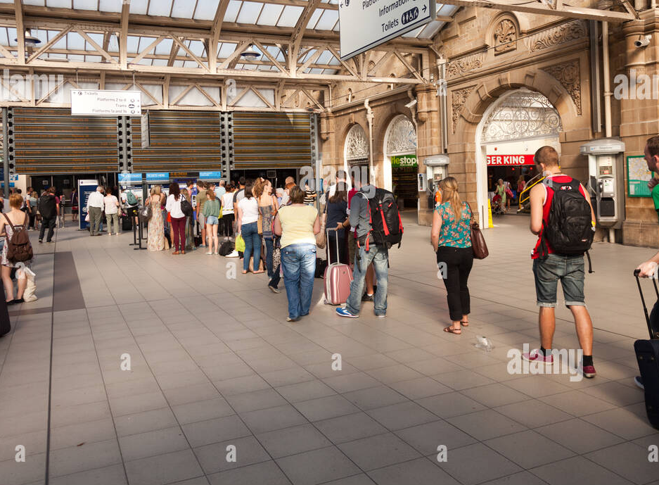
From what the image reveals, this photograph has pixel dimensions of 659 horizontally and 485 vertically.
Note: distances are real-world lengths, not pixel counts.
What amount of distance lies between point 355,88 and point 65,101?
417 inches

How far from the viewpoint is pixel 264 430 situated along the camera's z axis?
347 centimetres

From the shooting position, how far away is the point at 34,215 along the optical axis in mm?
20791

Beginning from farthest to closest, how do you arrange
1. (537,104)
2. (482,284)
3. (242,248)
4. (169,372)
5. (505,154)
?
(505,154) > (537,104) > (242,248) > (482,284) > (169,372)

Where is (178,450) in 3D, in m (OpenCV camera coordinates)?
(-0.85, 1.17, 3.25)

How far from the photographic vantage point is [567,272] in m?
4.14

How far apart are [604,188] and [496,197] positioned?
35.4 ft

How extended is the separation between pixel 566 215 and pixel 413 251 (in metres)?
7.98

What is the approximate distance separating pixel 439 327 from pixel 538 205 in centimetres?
204

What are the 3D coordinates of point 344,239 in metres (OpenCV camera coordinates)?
(0.20, -0.04, 7.37)

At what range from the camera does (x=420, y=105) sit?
672 inches

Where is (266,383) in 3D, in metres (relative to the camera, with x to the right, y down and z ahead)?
(-0.47, 1.06, 4.29)

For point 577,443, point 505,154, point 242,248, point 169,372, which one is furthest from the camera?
point 505,154

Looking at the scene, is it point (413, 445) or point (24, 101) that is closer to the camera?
point (413, 445)

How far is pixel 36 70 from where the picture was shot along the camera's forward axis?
62.7 feet

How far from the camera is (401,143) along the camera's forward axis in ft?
64.0

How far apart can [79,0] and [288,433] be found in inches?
560

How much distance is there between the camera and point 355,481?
2830mm

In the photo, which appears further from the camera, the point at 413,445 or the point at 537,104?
the point at 537,104

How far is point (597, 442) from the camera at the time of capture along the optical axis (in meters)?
3.15

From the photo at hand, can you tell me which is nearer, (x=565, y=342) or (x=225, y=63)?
(x=565, y=342)

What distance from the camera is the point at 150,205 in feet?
47.3

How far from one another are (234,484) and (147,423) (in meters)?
1.08
